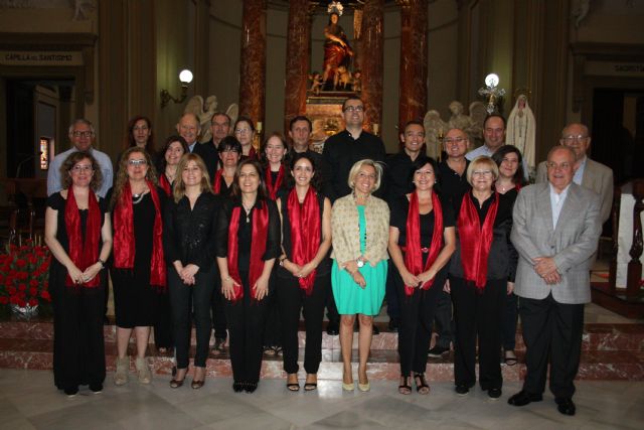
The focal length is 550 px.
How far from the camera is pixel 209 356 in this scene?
14.6 ft

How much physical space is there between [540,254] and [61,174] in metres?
3.40

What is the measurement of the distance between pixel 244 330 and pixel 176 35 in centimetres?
1040

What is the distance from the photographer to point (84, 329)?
397 centimetres

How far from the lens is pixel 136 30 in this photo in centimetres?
1112

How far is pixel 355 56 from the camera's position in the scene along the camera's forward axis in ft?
43.8

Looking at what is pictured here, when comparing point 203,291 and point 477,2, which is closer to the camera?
point 203,291

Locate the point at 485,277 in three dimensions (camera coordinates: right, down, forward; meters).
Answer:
(1.16, 0.44, 3.91)

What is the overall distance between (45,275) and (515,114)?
22.2 ft

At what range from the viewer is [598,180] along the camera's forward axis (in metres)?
4.68

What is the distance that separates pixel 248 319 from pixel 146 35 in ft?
29.6

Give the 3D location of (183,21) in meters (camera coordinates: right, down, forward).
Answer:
(-3.33, -4.66, 13.28)

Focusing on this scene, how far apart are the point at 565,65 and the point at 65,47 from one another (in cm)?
1013

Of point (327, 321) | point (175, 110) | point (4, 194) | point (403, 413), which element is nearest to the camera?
point (403, 413)

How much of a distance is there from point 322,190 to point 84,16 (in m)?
9.31

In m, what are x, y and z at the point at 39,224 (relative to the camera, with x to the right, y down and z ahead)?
(-4.63, 0.15, 9.05)

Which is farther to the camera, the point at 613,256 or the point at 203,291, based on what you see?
the point at 613,256

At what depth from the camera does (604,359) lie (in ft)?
15.1

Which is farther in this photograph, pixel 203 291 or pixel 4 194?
pixel 4 194

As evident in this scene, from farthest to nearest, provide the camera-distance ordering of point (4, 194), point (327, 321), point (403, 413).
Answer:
point (4, 194) > point (327, 321) > point (403, 413)

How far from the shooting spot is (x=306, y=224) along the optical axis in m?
4.00

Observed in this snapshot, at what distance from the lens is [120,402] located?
385 centimetres

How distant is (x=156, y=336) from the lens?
446 centimetres
